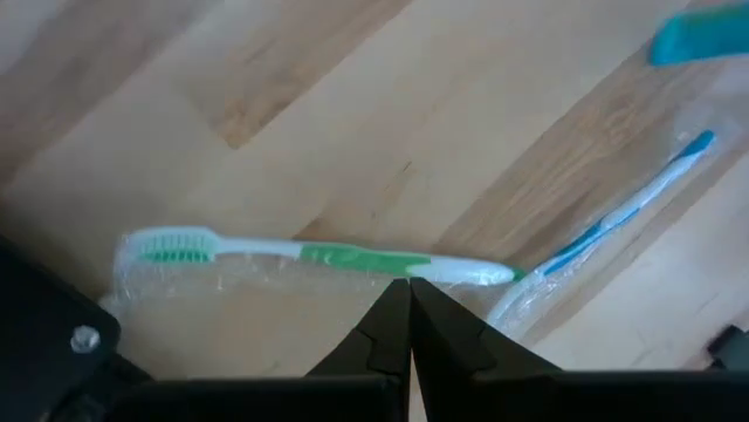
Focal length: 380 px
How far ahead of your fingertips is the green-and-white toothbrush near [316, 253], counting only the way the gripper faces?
2.4in
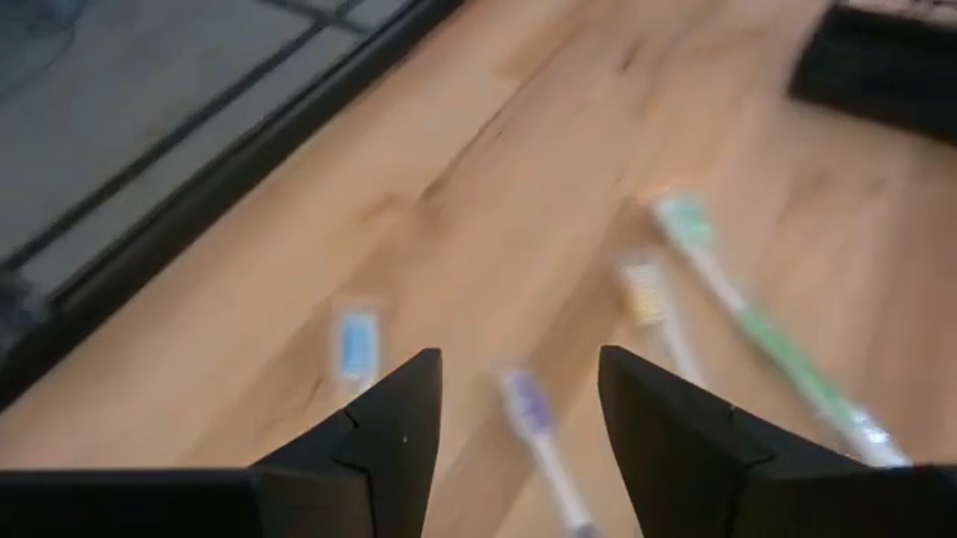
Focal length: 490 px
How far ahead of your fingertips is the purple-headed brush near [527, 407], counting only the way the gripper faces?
3.0in
